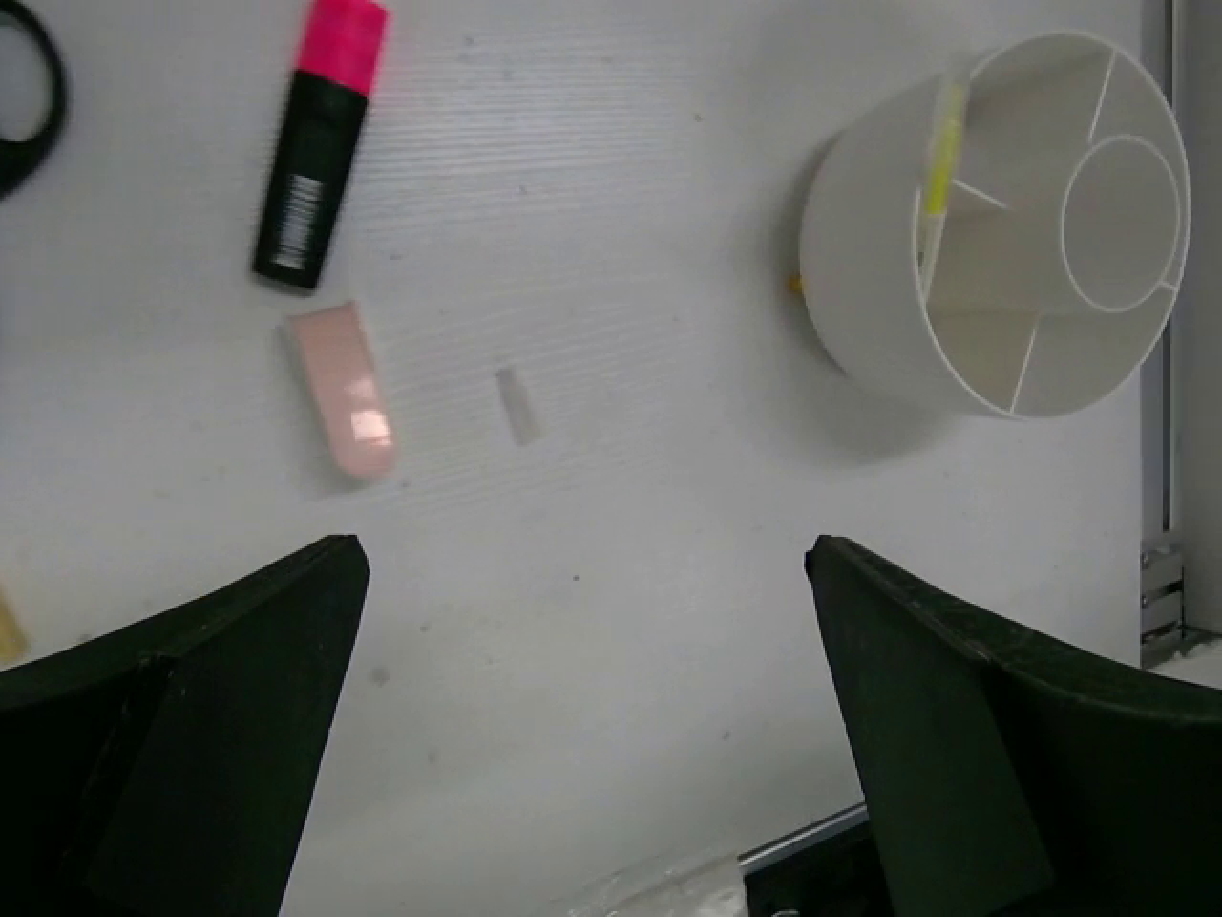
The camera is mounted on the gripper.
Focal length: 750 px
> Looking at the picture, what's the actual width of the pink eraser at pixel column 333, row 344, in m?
0.022 m
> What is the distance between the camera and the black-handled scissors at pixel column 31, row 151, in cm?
24.4 cm
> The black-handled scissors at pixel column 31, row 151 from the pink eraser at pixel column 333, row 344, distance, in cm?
11.3 cm
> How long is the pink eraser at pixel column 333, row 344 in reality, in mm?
62 mm
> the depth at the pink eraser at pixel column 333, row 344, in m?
0.263 m
